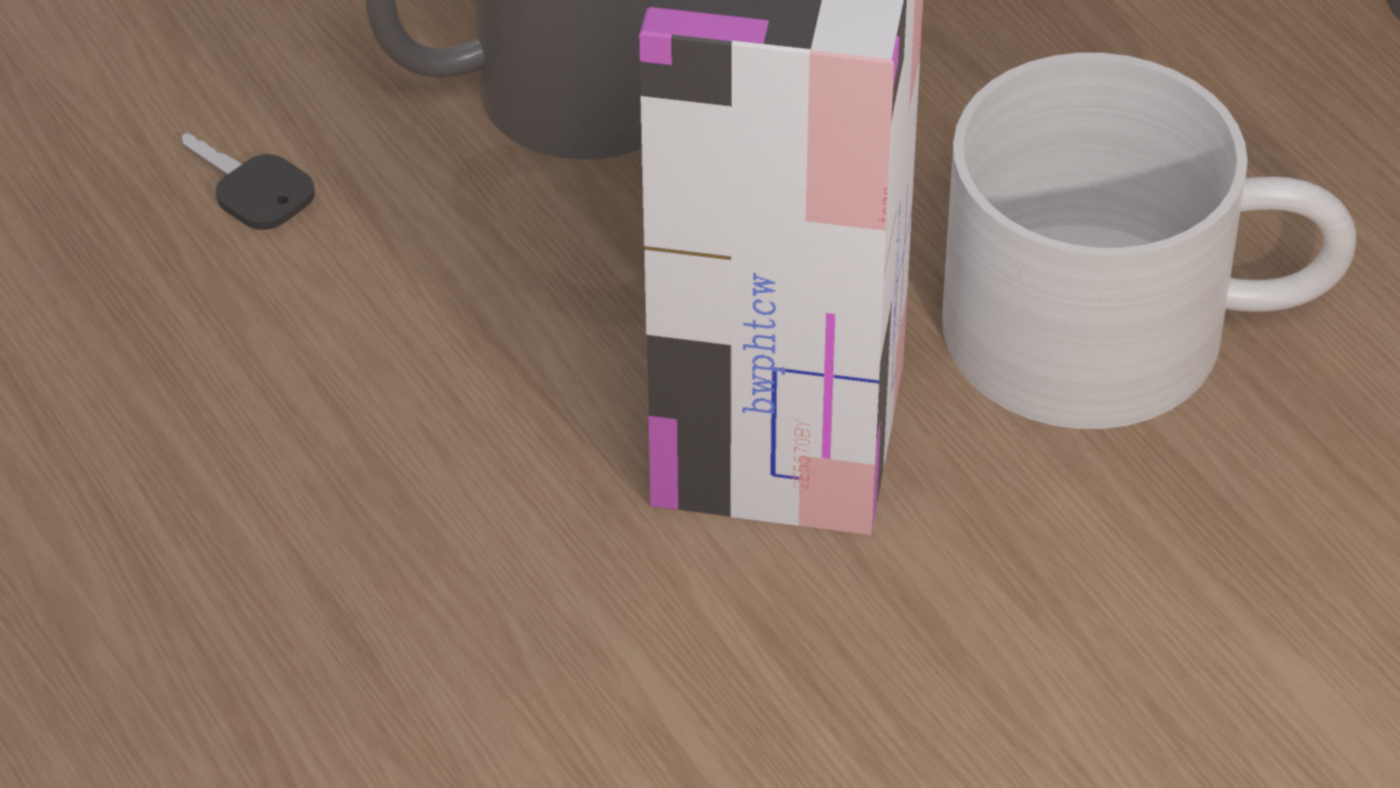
Q: Distance of the mug seen at (x=1107, y=188) from the lens? In metres, please. Tell me briefly.
A: It's about 1.133m away.
Q: depth from camera for the box seen at (x=776, y=251)
In metres, please. Tell me briefly.
A: 0.981m or so.
Q: What's the z-distance of the key seen at (x=256, y=186) from the camera? In metres, please. Tell me briefly.
A: Its depth is about 1.162m.
Q: Tell me the distance from the camera to the point at (x=702, y=624). In metres, please. Tell me briefly.
A: 1.042m.
Q: Distance between the key seen at (x=256, y=186) and the box seen at (x=776, y=251) please
In metres, please. Tell me briefly.
A: Approximately 0.248m.
Q: Report the point-to-point distance between the point at (x=951, y=70) and the mug seen at (x=1107, y=188). In metres, please. Tell me briefly.
A: 0.094m or so.
